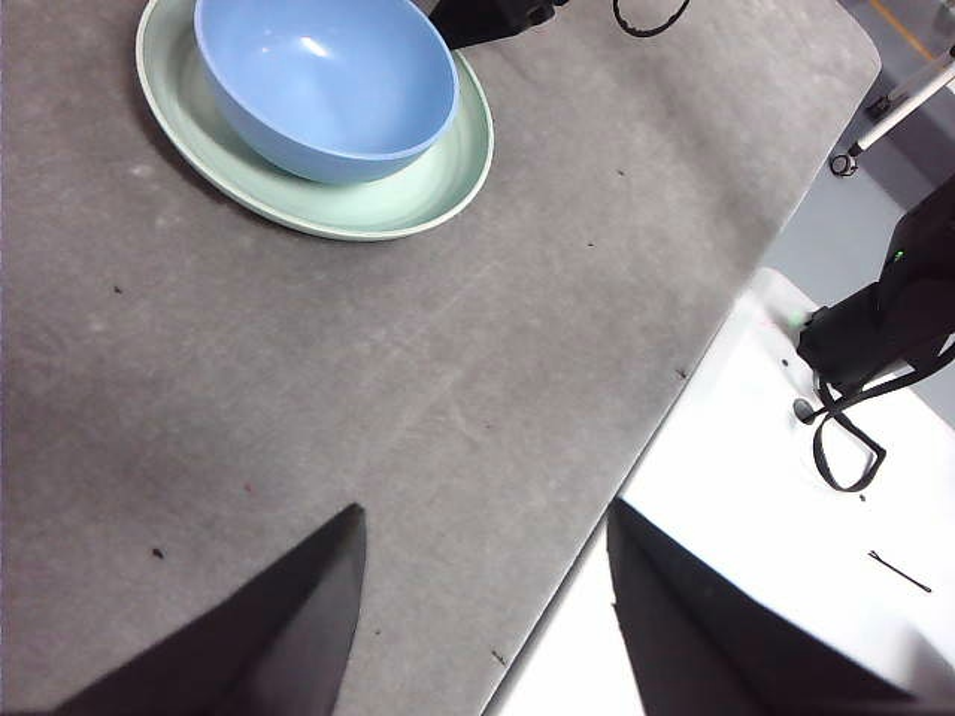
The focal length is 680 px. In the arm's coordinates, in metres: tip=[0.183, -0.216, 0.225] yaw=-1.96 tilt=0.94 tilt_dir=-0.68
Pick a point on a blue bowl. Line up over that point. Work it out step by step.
Blue bowl: at (339, 88)
Where the gripper would land: (315, 656)
Offset right in the image ≈ -0.030 m, after correcting for the viewing angle (in raw pixels, the point is right of the landing spot)
Offset up in the image ≈ 0.312 m
Image right, in the arm's axes = (cos(yaw), sin(yaw)) = (cos(-1.96), sin(-1.96)) = (-0.379, -0.925)
Image up, in the arm's axes = (-sin(yaw), cos(yaw)) = (0.925, -0.379)
Move = offset right · image right + offset up · image up = -0.030 · (-0.379, -0.925) + 0.312 · (0.925, -0.379) = (0.300, -0.090) m
Target = tip + move = (0.183, -0.216) + (0.300, -0.090) = (0.483, -0.306) m
Distance to move = √(0.300² + (-0.090)²) = 0.313 m
Lined up to begin with (within 0.02 m)? 0.313 ≥ 0.02, so no
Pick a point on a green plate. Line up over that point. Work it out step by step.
Green plate: at (420, 197)
Where the gripper would land: (315, 656)
Offset right in the image ≈ 0.027 m
Offset up in the image ≈ 0.253 m
Image right, in the arm's axes = (cos(yaw), sin(yaw)) = (cos(-1.96), sin(-1.96)) = (-0.379, -0.925)
Image up, in the arm's axes = (-sin(yaw), cos(yaw)) = (0.925, -0.379)
Move = offset right · image right + offset up · image up = 0.027 · (-0.379, -0.925) + 0.253 · (0.925, -0.379) = (0.224, -0.121) m
Target = tip + move = (0.183, -0.216) + (0.224, -0.121) = (0.407, -0.337) m
Distance to move = √(0.224² + (-0.121)²) = 0.255 m
Lined up to begin with (within 0.02 m)? 0.255 ≥ 0.02, so no
